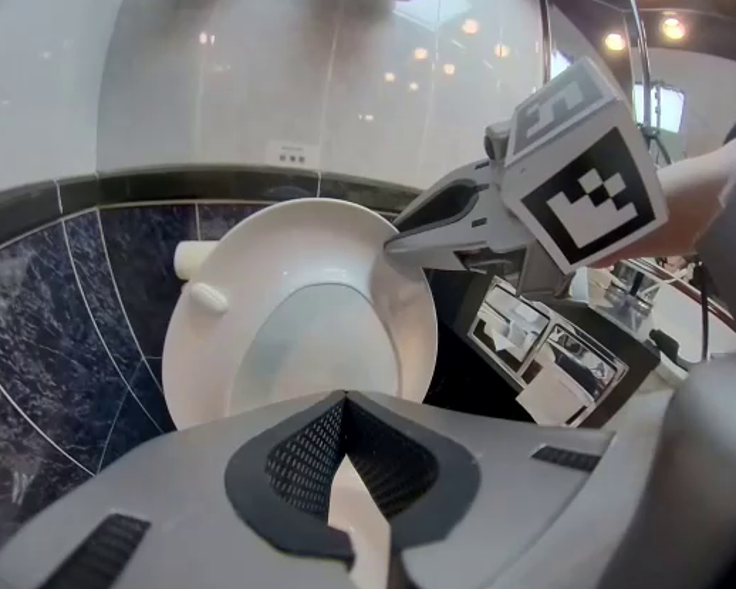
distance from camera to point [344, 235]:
17.7 cm
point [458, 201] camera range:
17.5 cm
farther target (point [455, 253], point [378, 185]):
Point [378, 185]
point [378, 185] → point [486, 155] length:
34.8 cm
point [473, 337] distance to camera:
50.5 cm
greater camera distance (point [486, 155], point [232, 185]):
Point [486, 155]
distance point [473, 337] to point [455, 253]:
42.5 cm
